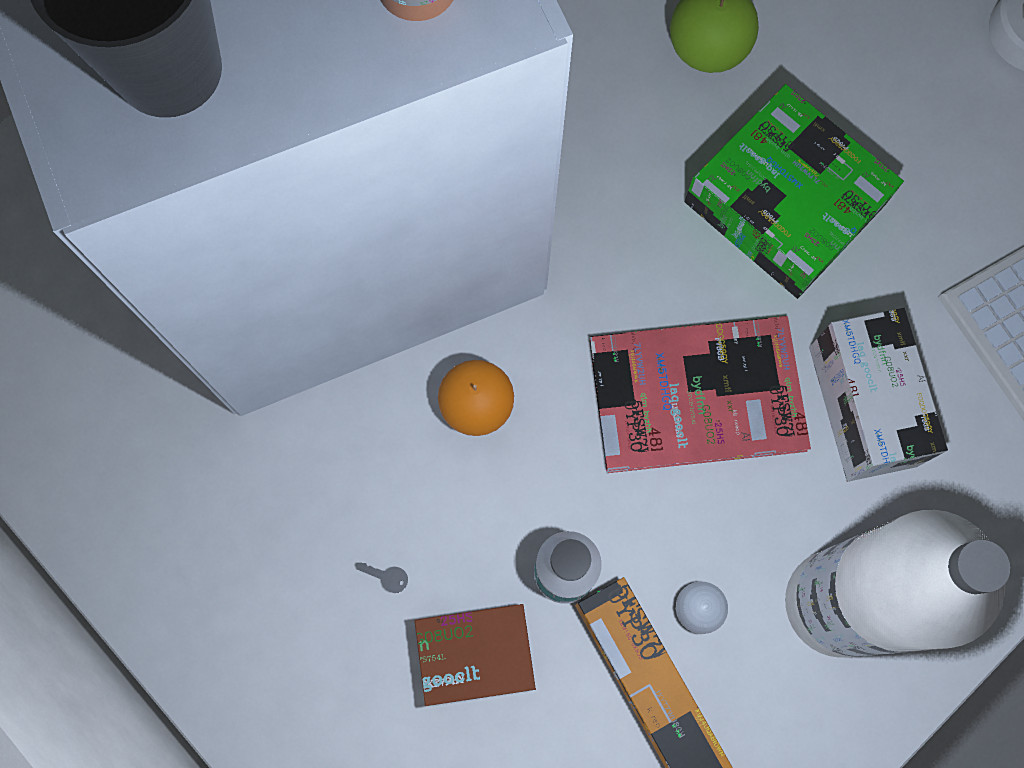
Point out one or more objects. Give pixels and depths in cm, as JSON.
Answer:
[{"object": "book", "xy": [698, 394], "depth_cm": 101.8}]

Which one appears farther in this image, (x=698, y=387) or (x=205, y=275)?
(x=698, y=387)

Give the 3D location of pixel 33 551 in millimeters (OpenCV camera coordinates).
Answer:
(-399, 140, 995)

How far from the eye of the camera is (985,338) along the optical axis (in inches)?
40.57

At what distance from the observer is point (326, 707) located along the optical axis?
965mm

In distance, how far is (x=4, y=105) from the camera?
1.785 metres

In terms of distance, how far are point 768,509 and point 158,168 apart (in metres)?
0.596

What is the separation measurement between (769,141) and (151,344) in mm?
564

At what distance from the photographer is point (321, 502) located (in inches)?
39.63

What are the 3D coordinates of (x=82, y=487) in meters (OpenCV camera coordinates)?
(-0.363, 0.088, 1.009)

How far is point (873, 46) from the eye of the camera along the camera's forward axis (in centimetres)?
111.5

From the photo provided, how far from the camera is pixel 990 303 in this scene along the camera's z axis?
1035 millimetres

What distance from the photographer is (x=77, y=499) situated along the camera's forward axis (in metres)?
1.006

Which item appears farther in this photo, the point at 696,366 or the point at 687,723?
the point at 696,366

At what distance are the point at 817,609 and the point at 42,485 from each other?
64.2 cm

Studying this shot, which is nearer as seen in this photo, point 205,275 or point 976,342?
point 205,275

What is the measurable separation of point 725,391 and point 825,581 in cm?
21.1

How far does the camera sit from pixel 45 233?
41.93 inches
